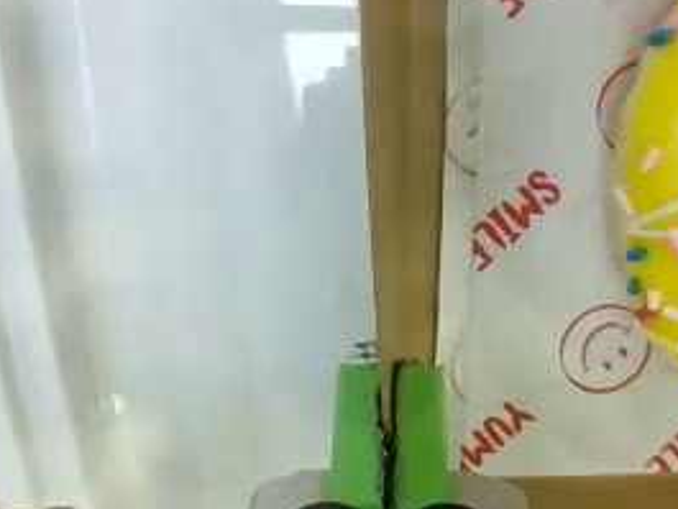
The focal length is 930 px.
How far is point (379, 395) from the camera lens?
14.5 cm

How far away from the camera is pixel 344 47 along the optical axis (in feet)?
0.527

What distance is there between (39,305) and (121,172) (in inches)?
1.13

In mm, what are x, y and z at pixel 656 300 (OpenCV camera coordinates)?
(52, 8, 148)

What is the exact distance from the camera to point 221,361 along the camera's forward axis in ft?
0.593

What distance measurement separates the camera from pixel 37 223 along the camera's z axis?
0.529 feet

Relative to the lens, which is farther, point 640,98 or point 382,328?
point 382,328

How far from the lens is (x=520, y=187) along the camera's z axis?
169 mm

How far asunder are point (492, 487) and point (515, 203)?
2.47 inches

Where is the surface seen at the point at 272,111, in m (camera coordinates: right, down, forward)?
(-0.012, -0.026, 0.165)

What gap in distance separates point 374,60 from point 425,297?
0.047 m

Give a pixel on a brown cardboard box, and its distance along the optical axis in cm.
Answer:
(405, 88), 16.1 cm

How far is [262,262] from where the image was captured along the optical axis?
17.4cm

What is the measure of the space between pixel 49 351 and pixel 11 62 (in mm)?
53

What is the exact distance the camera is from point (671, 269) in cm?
14.4

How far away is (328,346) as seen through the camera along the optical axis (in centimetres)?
17.9

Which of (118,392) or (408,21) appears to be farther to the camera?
(118,392)

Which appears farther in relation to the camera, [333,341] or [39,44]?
[333,341]
